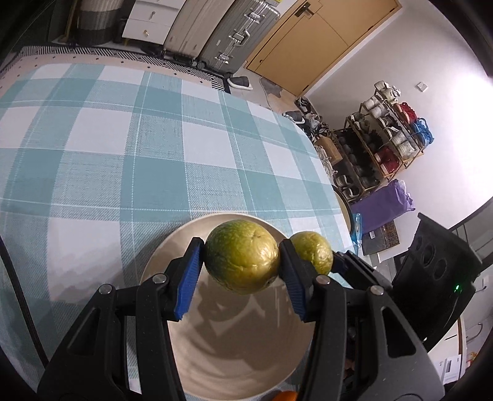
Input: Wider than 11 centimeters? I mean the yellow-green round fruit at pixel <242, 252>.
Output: No.
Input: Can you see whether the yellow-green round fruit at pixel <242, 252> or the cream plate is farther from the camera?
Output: The cream plate.
